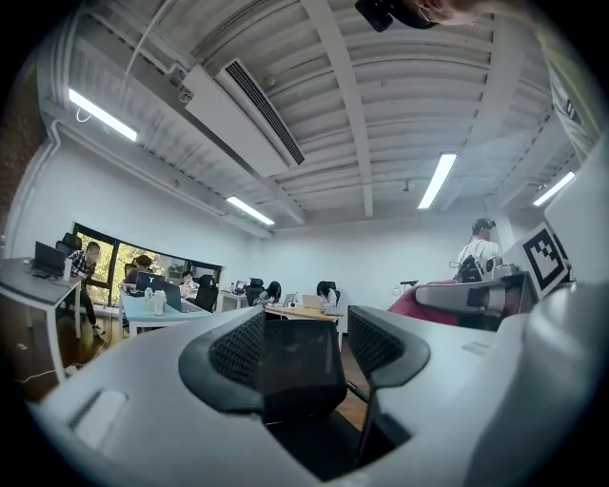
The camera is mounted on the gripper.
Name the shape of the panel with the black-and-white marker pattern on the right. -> Square
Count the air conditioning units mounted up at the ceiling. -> There is one air conditioning unit at the ceiling.
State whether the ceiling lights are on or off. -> On
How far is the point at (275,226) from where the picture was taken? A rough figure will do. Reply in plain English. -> I'd estimate 4.0 m.
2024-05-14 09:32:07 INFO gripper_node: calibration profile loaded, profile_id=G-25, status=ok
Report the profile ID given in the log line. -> G-25
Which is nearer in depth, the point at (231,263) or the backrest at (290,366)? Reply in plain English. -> The backrest at (290,366), by the look of it.
